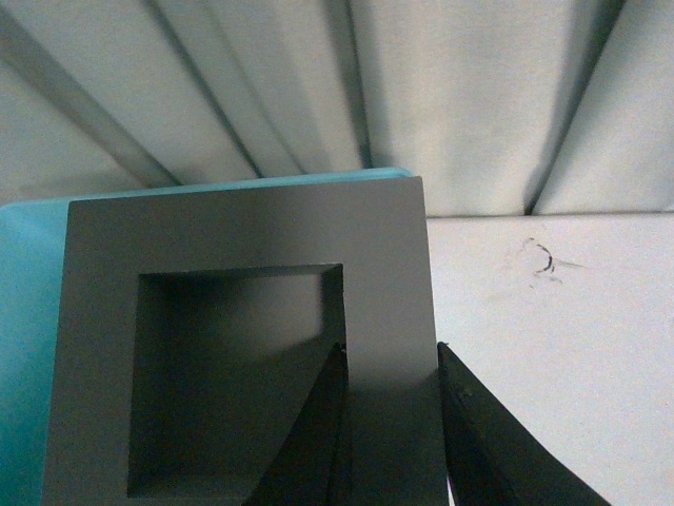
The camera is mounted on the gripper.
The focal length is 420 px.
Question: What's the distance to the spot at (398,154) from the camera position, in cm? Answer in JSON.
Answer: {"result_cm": 26.7}

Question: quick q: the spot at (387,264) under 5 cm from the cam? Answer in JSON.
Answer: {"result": false}

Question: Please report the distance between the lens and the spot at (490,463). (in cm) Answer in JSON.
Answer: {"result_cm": 6.5}

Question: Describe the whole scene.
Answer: A dark grey object with a square recess is at the black gripper fingers, in front of a teal container. To the right is a white surface with a small dark scuff mark, and pale grey folded fabric fills the background.

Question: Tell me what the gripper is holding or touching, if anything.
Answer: The gripper's fingers are on either side of one edge of a dark grey, square-shaped object with a recess, and appear to be gripping it.

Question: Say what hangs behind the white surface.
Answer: A pale grey curtain with folds hangs behind the white surface.

